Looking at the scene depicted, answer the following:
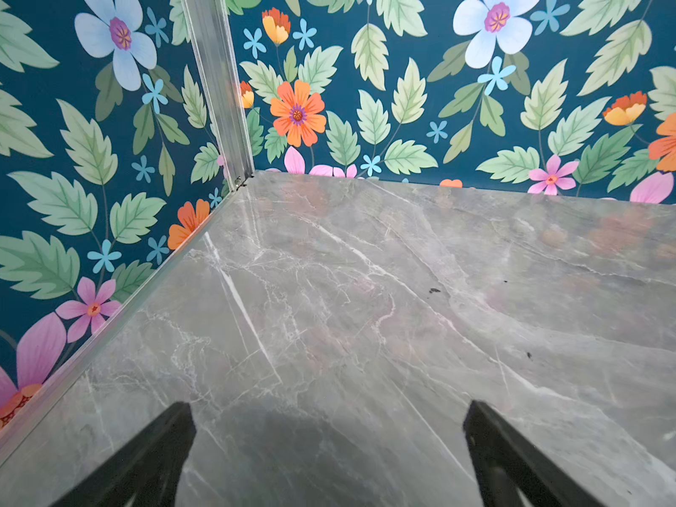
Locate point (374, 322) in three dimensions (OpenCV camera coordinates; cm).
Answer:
(3.0, 5.4, 23.6)

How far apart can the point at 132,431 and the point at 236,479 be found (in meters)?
0.076

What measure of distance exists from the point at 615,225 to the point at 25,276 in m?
0.597

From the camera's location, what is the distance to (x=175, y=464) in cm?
8.4

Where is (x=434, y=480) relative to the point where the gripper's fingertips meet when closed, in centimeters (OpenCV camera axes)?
(5.4, 6.8, 6.3)

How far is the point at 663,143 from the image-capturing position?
0.332 m

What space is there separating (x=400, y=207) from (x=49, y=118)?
1.140 ft

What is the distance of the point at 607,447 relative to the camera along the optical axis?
16.9 cm

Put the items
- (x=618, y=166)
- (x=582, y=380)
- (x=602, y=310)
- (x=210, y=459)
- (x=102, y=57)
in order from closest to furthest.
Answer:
(x=210, y=459)
(x=582, y=380)
(x=602, y=310)
(x=102, y=57)
(x=618, y=166)

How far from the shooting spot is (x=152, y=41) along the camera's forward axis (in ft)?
1.029

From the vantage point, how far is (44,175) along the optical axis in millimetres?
232

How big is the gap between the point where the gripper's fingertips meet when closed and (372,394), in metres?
0.108

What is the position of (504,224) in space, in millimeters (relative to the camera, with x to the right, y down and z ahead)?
(200, -32, 341)

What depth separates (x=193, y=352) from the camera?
0.218 meters

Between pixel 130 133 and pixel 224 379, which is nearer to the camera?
pixel 224 379

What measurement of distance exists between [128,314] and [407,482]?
250 millimetres

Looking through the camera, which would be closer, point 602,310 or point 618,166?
point 602,310

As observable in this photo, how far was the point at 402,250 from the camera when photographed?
1.003ft

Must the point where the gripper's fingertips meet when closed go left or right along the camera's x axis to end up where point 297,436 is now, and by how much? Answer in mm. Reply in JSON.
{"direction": "left", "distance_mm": 24}

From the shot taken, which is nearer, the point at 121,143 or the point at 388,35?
the point at 121,143

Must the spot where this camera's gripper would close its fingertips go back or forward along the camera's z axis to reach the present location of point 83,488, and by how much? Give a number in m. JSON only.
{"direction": "back", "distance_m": 0.034}

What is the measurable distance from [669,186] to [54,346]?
0.689 metres

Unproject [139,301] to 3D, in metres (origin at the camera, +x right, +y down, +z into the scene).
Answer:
(-0.182, 0.041, 0.259)

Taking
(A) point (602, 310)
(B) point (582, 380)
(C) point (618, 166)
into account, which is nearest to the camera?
(B) point (582, 380)

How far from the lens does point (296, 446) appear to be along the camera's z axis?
170mm

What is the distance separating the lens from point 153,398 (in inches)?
7.58

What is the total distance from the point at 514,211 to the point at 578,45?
0.172m
